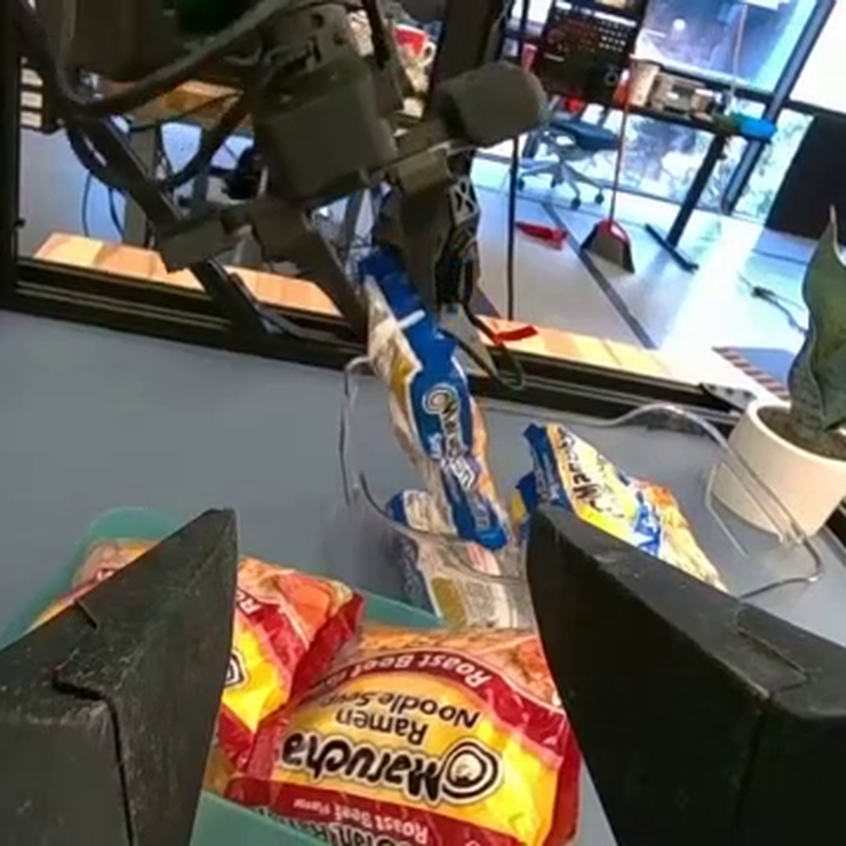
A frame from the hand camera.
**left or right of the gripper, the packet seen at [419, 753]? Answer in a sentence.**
Compared with the jaws, the packet seen at [419, 753] is off to the right.

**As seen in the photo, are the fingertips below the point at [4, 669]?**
No.

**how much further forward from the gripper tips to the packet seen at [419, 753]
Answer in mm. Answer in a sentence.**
The packet seen at [419, 753] lies ahead of the gripper tips, along the gripper axis, by 105 mm.

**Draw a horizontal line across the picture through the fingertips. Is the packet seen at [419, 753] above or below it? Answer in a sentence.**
In the picture, the packet seen at [419, 753] is below the fingertips.

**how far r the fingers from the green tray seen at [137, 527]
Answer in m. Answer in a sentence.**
The gap from the gripper tips to the green tray seen at [137, 527] is around 0.289 m.

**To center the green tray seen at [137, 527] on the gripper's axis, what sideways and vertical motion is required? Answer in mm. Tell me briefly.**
Move 104 mm left and 125 mm down.

